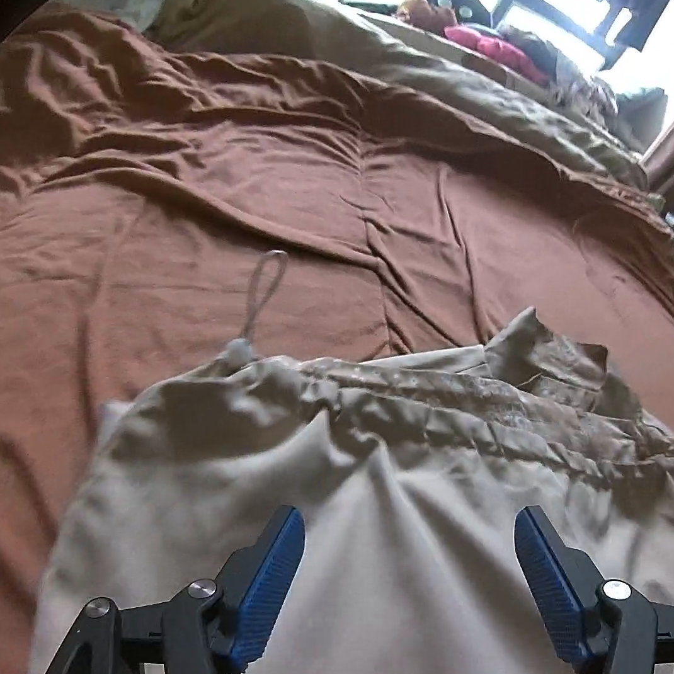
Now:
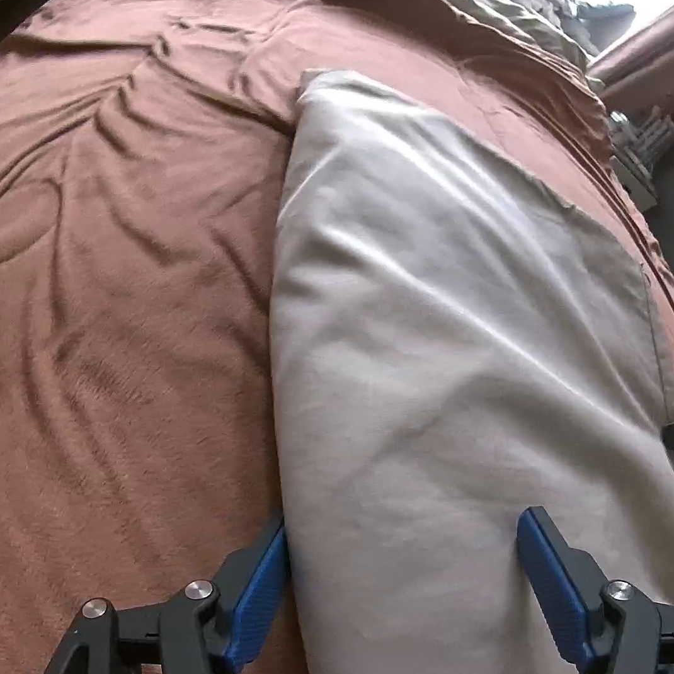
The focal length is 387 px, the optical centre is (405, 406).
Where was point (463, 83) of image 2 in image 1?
[583, 263]
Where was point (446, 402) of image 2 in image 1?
hidden
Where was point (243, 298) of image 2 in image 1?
hidden
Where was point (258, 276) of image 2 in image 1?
hidden
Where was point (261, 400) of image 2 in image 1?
hidden
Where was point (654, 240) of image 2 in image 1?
out of view
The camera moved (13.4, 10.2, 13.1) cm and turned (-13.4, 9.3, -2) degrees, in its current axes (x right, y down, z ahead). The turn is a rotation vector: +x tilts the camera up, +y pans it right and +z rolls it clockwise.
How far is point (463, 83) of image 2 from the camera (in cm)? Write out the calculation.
Same point in image 1: (583, 263)
Lens distortion: too large to triangulate
Depth ≈ 40.1 cm
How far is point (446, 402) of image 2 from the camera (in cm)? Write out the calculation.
Same point in image 1: hidden, so can't triangulate
Depth ≈ 12.5 cm
